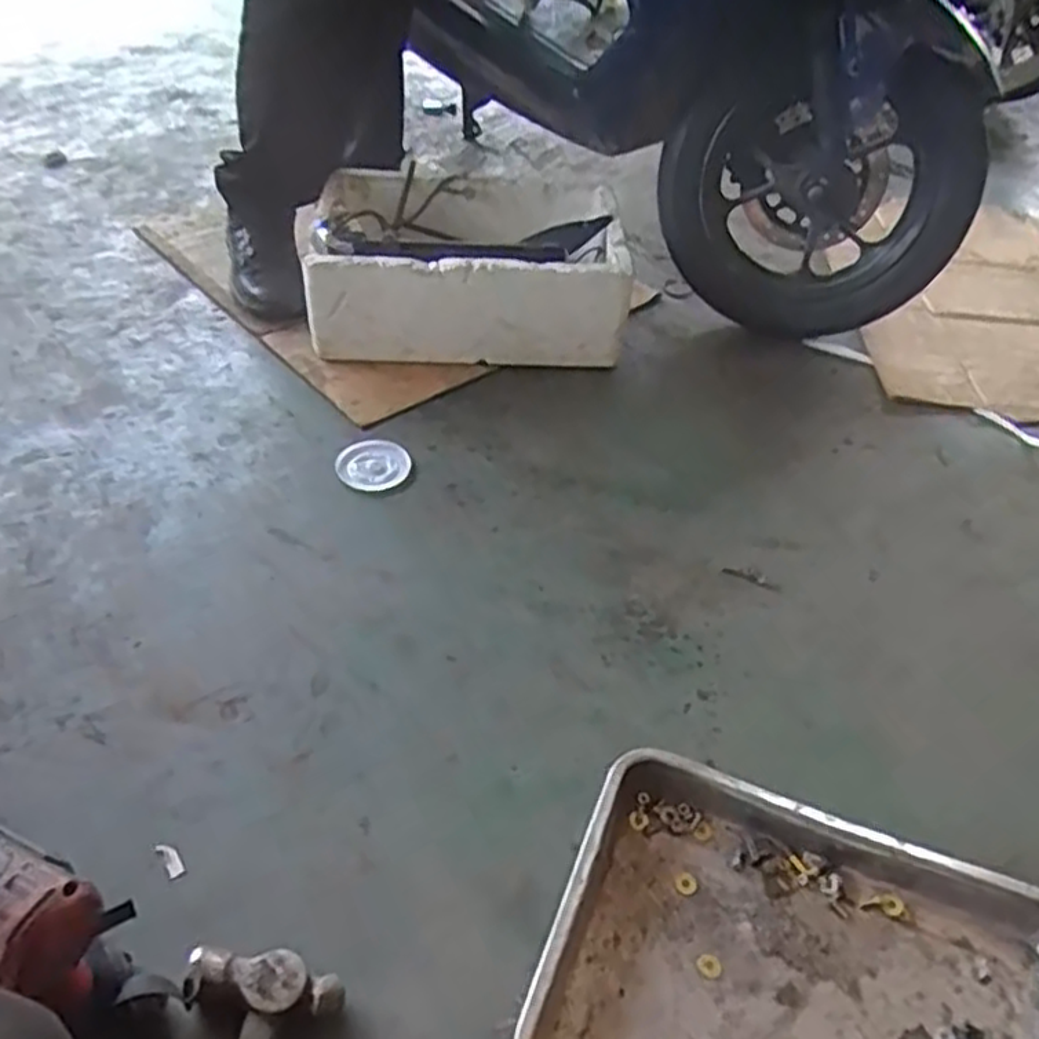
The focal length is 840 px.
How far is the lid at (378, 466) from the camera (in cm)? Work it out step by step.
Opposite edges: (334, 466), (413, 466)
Actual span: about 10.0 cm
Apparent span = 413 - 334 = 79 px
Depth = focal length * actual span / apparent span = 840 * 10.0 / 79 = 106.3 cm
